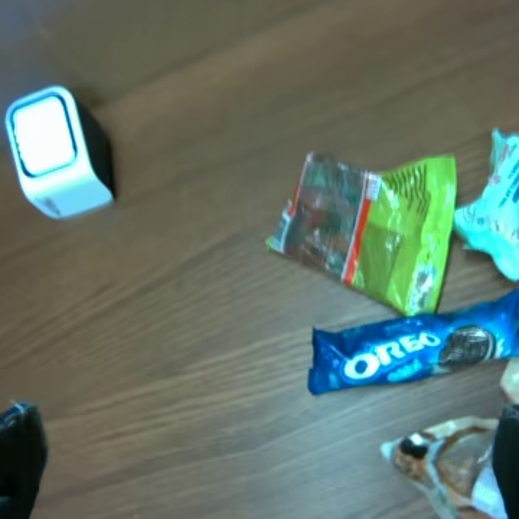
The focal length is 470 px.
The blue packet at (x=407, y=348) — how far ahead of the fingertips along the approach axis?
A. 0.245 m
B. 0.129 m
Answer:
A.
Can you see if the blue packet at (x=407, y=348) is left of the fingertips?
A. No
B. Yes
Answer:
A.
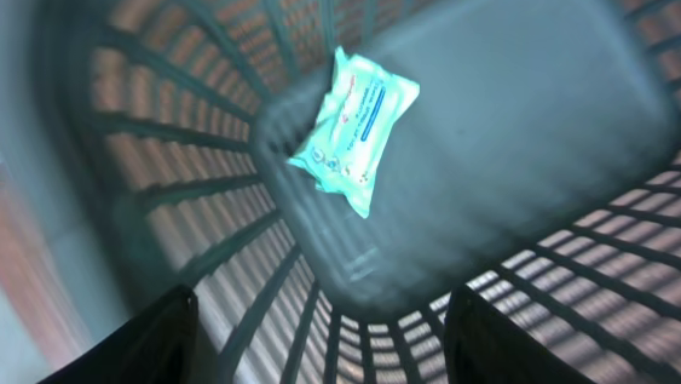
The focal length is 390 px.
The green snack bag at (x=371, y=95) — how far ahead of the fingertips along the approach axis?
A. 0.255 m
B. 0.419 m
Answer:
A.
Can you see if the green snack bag is left of the fingertips?
A. No
B. Yes
Answer:
A.
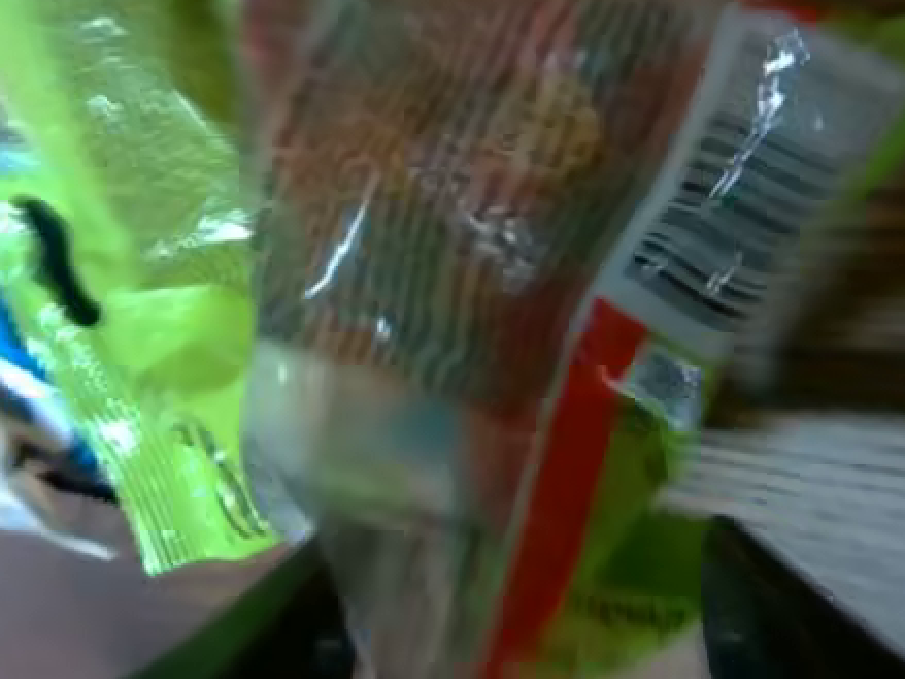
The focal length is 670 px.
Can you see if the printed code at (x=798, y=114) is left of the fingertips?
A. Yes
B. No
Answer:
B.
